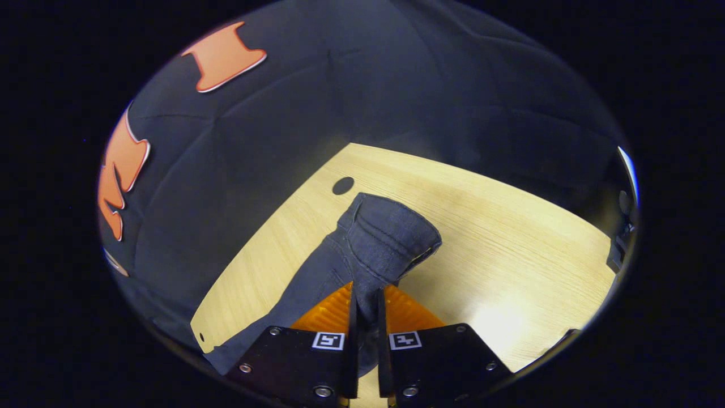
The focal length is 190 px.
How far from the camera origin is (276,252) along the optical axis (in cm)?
36.2

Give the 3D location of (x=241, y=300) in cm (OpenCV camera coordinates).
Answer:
(-29.8, 25.3, 31.1)

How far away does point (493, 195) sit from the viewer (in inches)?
9.69

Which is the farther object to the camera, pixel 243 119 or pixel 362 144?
pixel 362 144

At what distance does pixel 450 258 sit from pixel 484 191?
0.480 ft

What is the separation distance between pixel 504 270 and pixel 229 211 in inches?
22.10

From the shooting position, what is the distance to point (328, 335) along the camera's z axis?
63 mm

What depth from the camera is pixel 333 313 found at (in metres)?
0.092

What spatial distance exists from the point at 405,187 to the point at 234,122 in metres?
0.393

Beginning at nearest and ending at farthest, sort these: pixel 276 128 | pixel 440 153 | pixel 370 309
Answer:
pixel 370 309 → pixel 276 128 → pixel 440 153

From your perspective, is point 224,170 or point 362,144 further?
point 362,144

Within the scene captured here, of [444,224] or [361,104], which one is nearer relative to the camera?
[444,224]

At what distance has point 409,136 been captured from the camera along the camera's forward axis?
57.9cm

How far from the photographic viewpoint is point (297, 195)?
0.464 meters

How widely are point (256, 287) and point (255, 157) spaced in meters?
0.335

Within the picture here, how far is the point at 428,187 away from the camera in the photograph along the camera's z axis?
31.4cm

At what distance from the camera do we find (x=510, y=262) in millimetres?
175

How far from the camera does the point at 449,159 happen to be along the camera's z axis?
24.09 inches

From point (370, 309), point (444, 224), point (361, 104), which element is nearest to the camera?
point (370, 309)

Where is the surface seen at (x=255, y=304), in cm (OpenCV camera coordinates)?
(-23.4, 23.5, 29.1)

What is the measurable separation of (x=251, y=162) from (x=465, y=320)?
0.514m

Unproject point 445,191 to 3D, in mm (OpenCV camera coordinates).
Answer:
(143, -34, 294)

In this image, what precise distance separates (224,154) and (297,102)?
0.218m
